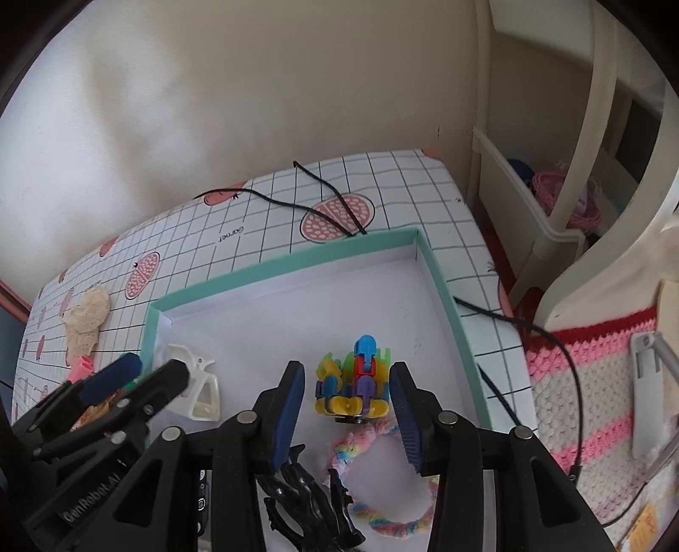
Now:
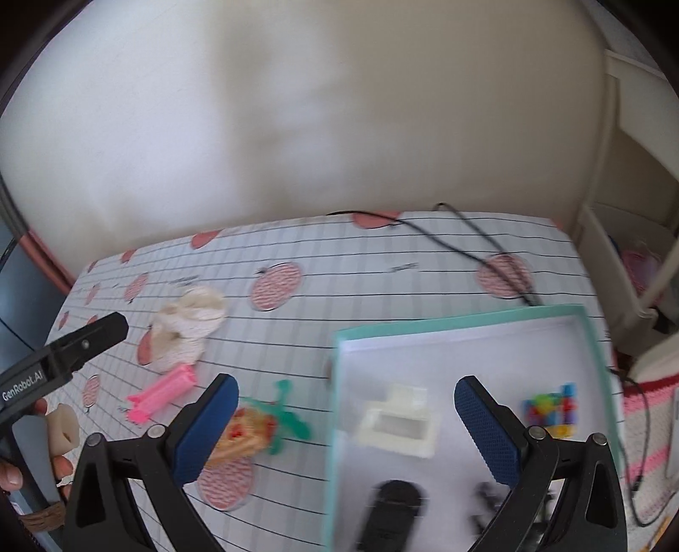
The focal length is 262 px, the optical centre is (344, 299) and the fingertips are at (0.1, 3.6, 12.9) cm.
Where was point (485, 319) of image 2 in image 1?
[283, 264]
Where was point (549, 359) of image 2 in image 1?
[373, 305]
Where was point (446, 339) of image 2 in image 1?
[246, 296]
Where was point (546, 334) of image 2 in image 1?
[374, 274]
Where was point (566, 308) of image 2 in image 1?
[394, 235]
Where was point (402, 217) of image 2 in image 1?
[246, 185]
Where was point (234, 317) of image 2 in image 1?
[115, 309]
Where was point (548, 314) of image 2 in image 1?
[369, 247]
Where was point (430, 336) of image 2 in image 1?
[229, 294]
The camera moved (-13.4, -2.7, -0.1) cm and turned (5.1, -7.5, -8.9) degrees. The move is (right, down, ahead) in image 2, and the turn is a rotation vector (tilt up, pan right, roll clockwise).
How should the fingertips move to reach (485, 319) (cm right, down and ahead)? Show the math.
Match in image 1: (283, 264)
Lens distortion: too large to triangulate
Estimated depth ~ 18.4 cm
Right of the camera ~ 11.1 cm
Down from the camera ~ 1.6 cm
Offset = (right, down, depth) - fingertips = (11.1, 1.6, 18.4) - (0.1, 3.6, 12.9) = (11.0, -2.0, 5.5) cm
Would closing now pinch that exact spot? no
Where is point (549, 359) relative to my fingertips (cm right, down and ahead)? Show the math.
Match in image 1: (373, 305)
Lens distortion: too large to triangulate
Estimated depth ~ 16.7 cm
Right of the camera ~ 17.4 cm
Down from the camera ~ 5.1 cm
Offset = (right, down, depth) - fingertips = (17.4, 5.1, 16.7) - (0.1, 3.6, 12.9) = (17.3, 1.5, 3.8) cm
Would closing now pinch that exact spot? no
